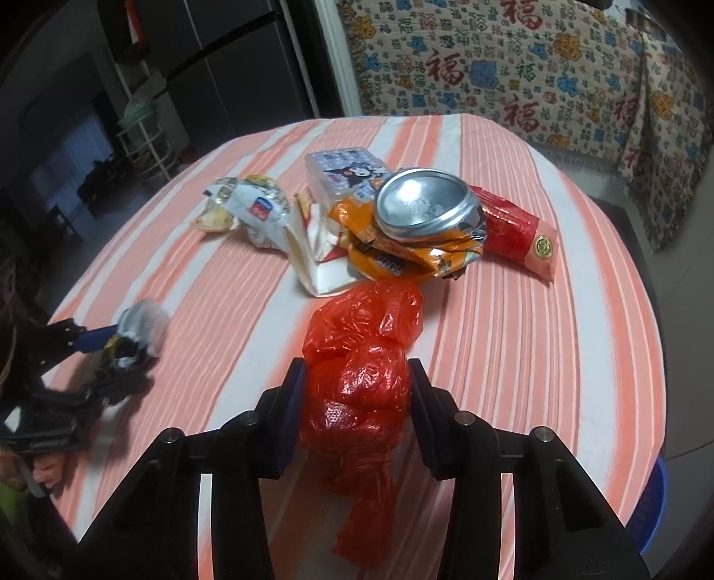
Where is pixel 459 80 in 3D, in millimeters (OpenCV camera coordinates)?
(321, -657, 608)

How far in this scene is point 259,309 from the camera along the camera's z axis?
17.7 centimetres

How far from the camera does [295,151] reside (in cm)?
32.5

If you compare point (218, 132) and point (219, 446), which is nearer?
point (219, 446)

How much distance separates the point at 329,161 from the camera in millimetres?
209

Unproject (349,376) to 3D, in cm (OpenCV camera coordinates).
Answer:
(-0.2, 2.9, 9.5)

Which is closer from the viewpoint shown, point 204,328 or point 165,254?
point 204,328

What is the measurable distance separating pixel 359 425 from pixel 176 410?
0.132 metres

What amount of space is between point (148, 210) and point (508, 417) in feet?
1.702

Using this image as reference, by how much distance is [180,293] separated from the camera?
0.205 metres

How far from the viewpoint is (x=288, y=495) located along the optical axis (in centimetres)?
10.5

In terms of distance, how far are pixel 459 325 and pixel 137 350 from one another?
210 mm

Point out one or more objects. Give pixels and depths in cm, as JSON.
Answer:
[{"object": "red plastic bag", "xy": [361, 352], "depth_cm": 10.2}, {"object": "orange wrapper", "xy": [401, 254], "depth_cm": 13.5}]

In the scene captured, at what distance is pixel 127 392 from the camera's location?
131 millimetres

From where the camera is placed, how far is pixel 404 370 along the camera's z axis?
0.331 ft

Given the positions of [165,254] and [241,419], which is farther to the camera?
[165,254]

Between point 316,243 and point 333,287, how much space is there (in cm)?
3.6

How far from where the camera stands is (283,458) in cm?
6.8
